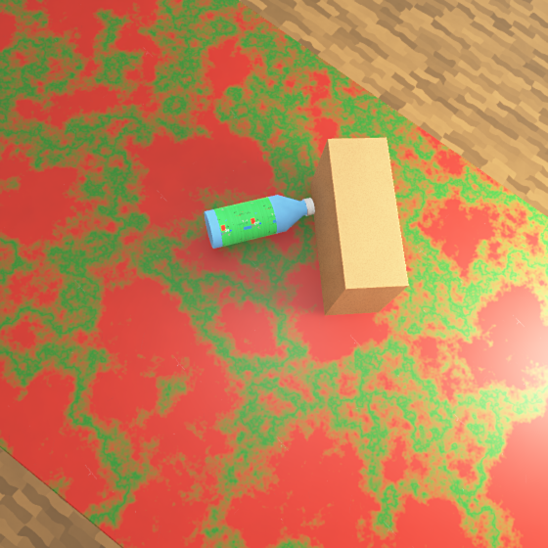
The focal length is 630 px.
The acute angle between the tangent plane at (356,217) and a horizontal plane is 0 degrees.
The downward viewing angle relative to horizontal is 72 degrees.
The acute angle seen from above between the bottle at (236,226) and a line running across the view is 16 degrees.
